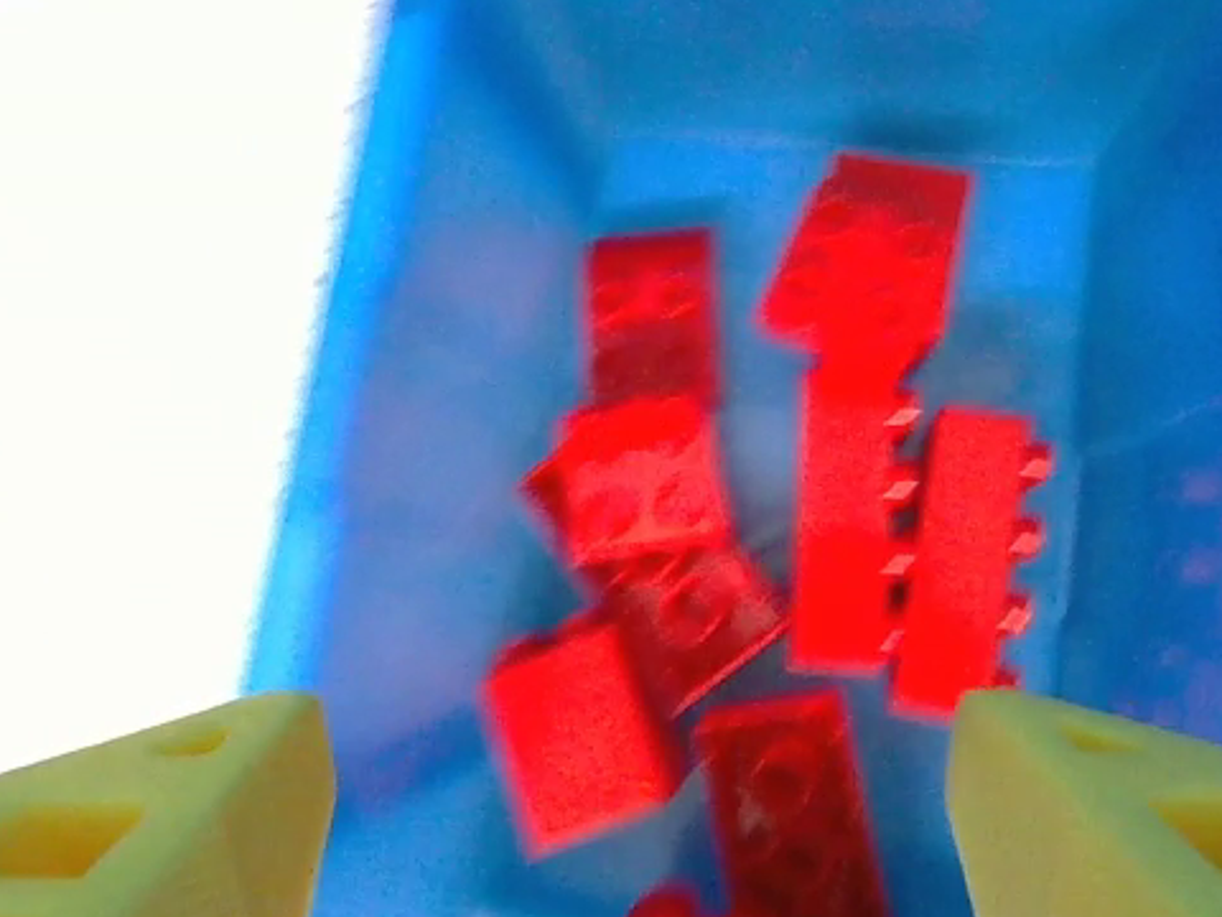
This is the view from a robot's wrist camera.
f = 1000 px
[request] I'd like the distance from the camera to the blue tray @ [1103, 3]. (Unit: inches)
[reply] 6.9
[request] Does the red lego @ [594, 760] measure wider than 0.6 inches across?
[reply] yes
